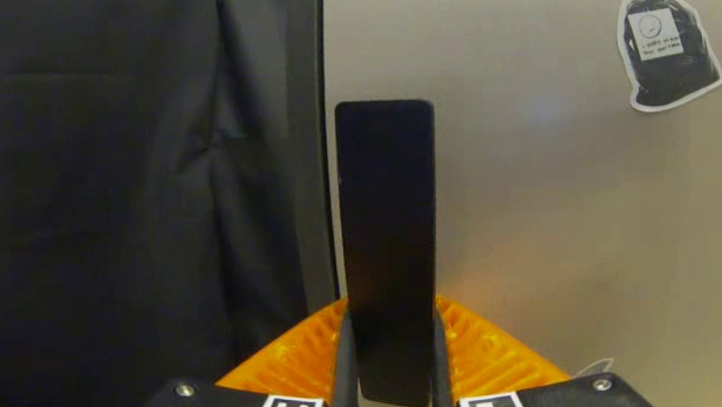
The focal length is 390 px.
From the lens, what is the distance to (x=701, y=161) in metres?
0.100

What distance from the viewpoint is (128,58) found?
517 mm

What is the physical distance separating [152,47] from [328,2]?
591 millimetres

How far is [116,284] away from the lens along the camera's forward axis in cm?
56.0

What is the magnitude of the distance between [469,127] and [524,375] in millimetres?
101

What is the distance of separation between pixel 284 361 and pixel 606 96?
150 millimetres

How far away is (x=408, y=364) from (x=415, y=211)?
73mm

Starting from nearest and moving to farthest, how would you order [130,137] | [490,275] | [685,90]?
[685,90] < [490,275] < [130,137]

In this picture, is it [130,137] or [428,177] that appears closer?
[428,177]

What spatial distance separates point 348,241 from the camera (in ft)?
0.419

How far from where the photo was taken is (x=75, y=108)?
0.476 meters

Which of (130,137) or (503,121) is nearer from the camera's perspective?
(503,121)

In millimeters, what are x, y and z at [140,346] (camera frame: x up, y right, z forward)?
(-336, -422, 587)

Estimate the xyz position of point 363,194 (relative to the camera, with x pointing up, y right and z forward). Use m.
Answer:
(0.003, 0.001, 0.120)

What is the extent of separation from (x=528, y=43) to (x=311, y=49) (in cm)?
9.2

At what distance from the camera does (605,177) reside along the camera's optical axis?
12.0 cm

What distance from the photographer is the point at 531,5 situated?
11.0 cm

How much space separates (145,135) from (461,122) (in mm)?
621

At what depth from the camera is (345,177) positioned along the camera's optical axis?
12.1 cm

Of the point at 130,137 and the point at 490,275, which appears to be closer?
the point at 490,275

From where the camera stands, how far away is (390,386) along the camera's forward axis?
0.144m

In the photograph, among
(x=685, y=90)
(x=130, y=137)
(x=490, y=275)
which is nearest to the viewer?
(x=685, y=90)

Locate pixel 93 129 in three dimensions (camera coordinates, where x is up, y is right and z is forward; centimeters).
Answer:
(11.0, -45.4, 50.5)
